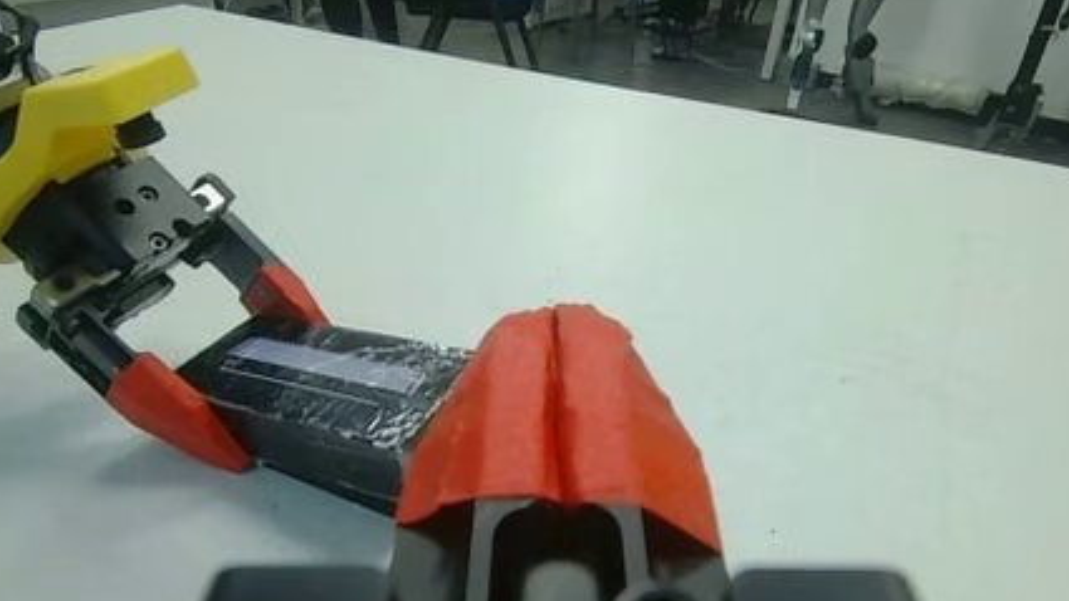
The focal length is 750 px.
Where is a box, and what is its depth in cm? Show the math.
Pixel: (330, 403)
Endpoints: (281, 471), (340, 327)
Apparent size = √((340 − 281)² + (471 − 327)²) = 156 px
Actual size ≈ 5.6 cm
Distance from the camera = focal length × actual size ÷ apparent size = 750 × 5.6 ÷ 156 = 26.9 cm
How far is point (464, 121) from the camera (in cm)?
58.4
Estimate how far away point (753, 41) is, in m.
3.548
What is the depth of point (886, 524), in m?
0.265
